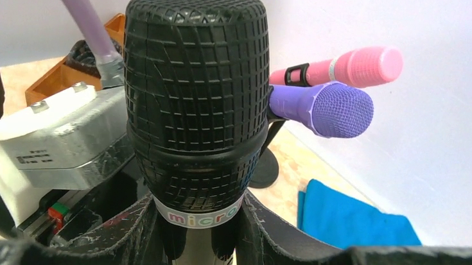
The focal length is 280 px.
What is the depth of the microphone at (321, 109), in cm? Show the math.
Real span ~ 4.5 cm
Opposite edges: (321, 85), (321, 136)
Span in pixels = 136 - 85 = 51 px
Distance from the camera = focal length * real span / span in pixels = 280 * 4.5 / 51 = 24.7 cm
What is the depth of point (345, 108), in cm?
22.1
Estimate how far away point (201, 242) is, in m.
0.107
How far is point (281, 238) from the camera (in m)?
0.078
